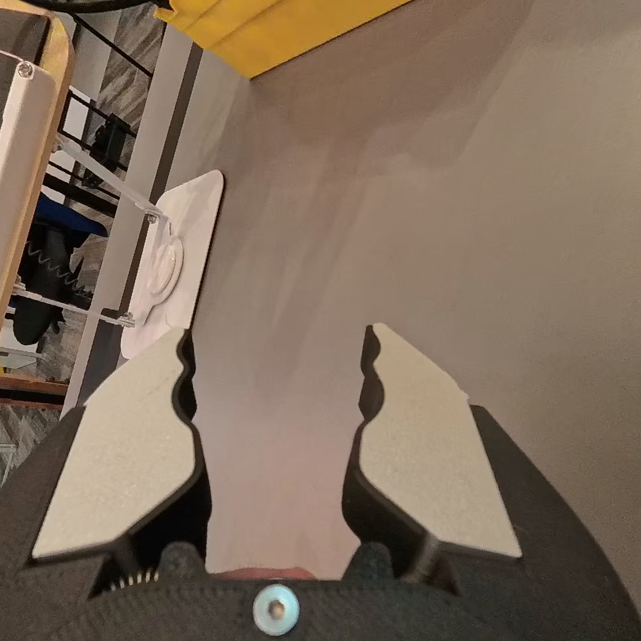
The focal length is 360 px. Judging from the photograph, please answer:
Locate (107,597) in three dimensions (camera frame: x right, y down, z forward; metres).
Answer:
(-0.030, 0.038, 0.043)

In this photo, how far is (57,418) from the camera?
2575 mm

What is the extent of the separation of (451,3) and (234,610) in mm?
339

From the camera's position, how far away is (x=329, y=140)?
30.7 cm

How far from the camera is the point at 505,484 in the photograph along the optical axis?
72 millimetres

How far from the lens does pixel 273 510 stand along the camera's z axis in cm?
23.8

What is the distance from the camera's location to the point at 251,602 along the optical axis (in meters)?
0.045

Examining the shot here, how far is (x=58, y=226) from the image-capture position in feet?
5.492

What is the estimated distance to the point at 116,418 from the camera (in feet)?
0.255

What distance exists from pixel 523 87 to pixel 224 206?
0.872 feet

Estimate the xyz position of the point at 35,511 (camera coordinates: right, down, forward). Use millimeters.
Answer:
(-51, 34, 56)

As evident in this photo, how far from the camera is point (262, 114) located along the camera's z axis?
0.382 metres

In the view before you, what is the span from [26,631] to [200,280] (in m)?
0.354

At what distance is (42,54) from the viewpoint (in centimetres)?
30.5

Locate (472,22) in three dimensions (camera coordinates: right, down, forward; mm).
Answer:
(86, -176, 252)

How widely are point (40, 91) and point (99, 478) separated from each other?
1.189 feet
